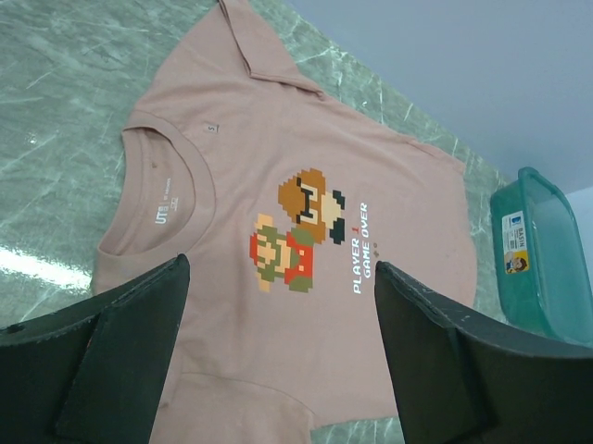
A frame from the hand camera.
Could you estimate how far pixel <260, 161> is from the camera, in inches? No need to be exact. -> Close to 19 in.
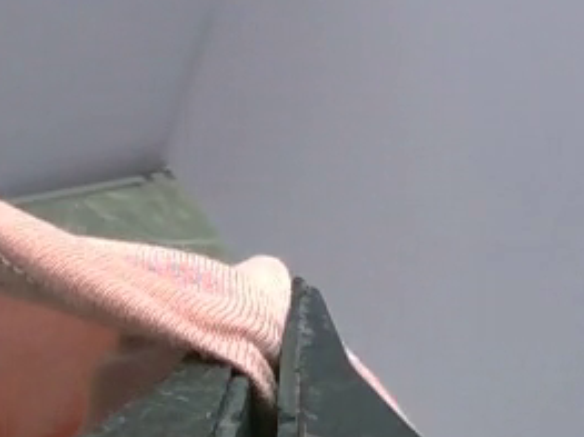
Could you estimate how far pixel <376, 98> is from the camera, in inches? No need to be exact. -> Close to 33 in.
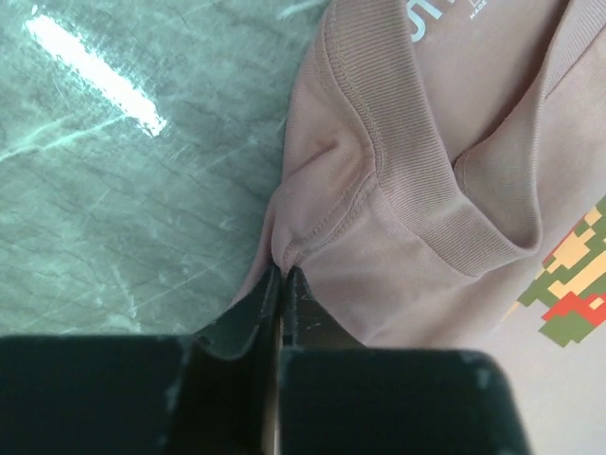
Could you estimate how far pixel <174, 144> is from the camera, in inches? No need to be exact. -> Close to 5 in.
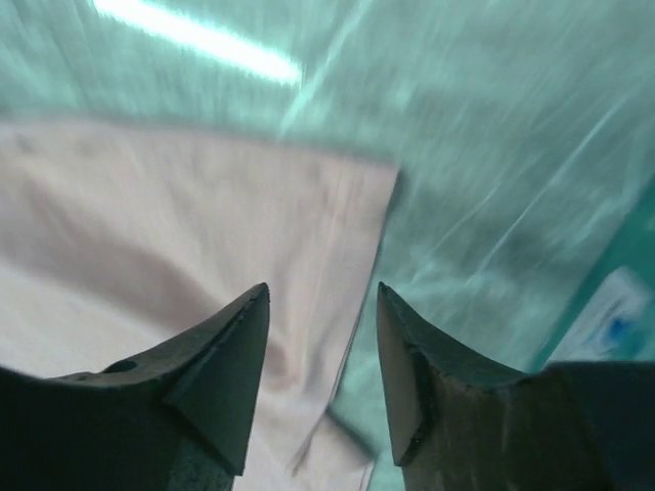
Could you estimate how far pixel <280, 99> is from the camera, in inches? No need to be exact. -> Close to 7 in.
